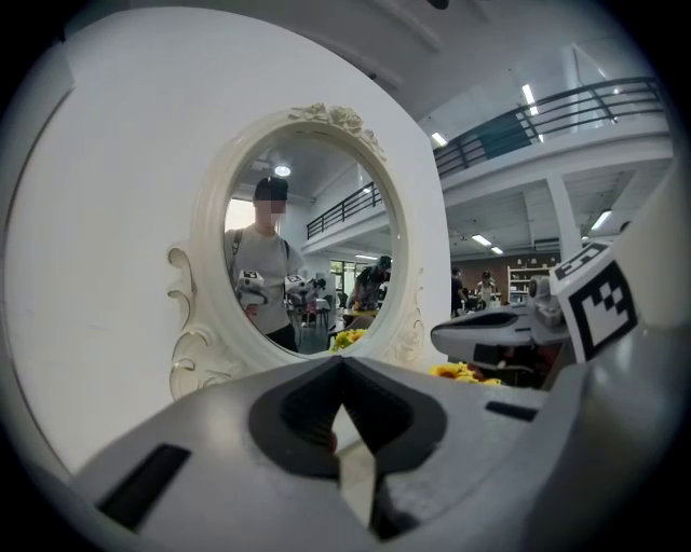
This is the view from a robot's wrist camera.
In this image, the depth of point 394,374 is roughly 3in.
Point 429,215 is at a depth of 23in.
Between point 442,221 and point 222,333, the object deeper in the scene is point 442,221.
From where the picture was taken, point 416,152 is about 24in away.
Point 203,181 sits 8in from the camera.
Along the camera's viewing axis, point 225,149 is 8in out.
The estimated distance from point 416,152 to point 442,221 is 14in.
